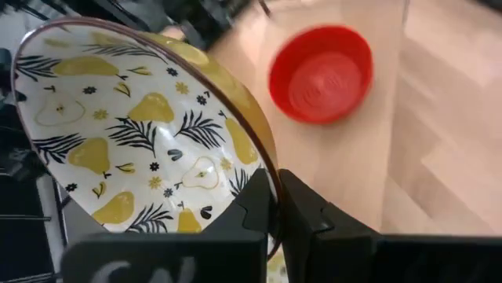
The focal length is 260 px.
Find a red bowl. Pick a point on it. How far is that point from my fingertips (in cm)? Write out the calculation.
Where the fingertips would meet: at (276, 185), depth ≈ 10.9 cm
Red bowl: at (321, 71), depth ≈ 33.7 cm
Ahead = object depth - fingertip depth = 33.7 - 10.9 = 22.8 cm
Right of the fingertips ≈ 8.3 cm
Down from the fingertips ≈ -11.0 cm
Total distance = √(ahead² + right² + down²) = √(22.8² + 8.3² + (-11.0)²) = 26.6 cm
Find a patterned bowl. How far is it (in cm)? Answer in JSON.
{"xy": [147, 126], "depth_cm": 15.3}
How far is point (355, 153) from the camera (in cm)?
32.3
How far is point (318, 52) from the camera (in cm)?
33.7
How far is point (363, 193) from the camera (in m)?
0.305
